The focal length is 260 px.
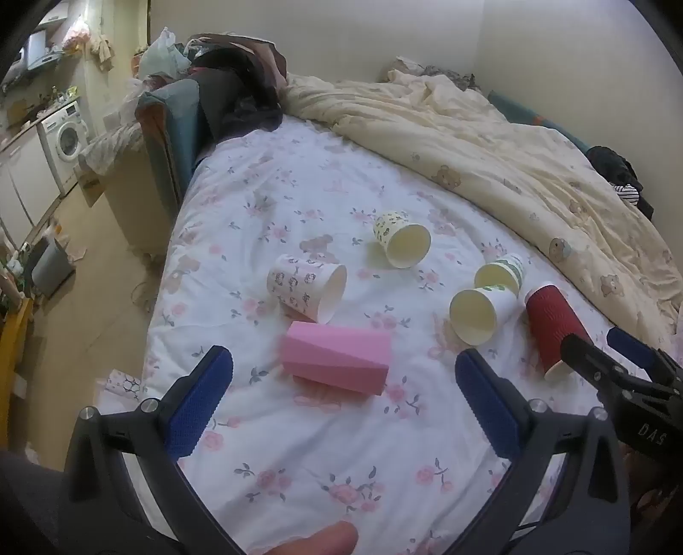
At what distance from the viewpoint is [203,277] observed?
295mm

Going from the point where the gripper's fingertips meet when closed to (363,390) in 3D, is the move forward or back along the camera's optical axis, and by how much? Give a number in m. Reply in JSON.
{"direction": "forward", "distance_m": 0.092}

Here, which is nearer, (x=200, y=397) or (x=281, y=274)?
(x=200, y=397)

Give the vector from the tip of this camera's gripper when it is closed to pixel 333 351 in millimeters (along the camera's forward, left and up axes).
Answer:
(89, 8, -32)

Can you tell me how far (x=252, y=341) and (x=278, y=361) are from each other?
3.7cm

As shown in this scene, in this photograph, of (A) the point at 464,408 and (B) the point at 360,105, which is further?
(B) the point at 360,105

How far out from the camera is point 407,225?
334mm

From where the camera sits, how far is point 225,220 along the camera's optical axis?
37.6 centimetres

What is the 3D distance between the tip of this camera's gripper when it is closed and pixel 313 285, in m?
0.13

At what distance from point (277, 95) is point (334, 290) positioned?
0.95 meters

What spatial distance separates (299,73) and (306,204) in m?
1.19

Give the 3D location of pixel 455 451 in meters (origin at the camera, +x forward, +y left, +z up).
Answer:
(0.205, -0.114, -0.180)

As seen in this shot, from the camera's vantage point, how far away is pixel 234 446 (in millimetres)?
183

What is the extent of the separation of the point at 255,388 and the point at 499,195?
53.2 cm

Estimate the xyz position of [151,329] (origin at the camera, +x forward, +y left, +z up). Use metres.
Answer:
(0.243, 0.224, -0.065)

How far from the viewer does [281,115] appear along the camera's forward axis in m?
0.78

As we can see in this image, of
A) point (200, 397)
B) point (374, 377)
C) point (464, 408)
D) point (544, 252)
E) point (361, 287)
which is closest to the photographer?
point (200, 397)

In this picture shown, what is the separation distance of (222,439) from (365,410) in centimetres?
14.1

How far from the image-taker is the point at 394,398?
0.25 meters

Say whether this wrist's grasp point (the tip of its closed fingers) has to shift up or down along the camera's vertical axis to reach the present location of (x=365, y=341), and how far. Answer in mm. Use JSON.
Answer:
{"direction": "down", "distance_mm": 25}

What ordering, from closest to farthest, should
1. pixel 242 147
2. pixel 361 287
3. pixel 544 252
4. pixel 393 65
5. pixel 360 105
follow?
pixel 361 287, pixel 544 252, pixel 242 147, pixel 360 105, pixel 393 65

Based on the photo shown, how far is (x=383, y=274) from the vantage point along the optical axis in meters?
0.36

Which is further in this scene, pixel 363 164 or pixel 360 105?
pixel 360 105

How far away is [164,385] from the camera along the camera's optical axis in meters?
0.20

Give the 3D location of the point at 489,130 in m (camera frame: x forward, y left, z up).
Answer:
(0.751, -0.538, 0.526)

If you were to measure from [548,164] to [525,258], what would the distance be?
1.554ft

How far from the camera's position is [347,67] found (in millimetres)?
1144
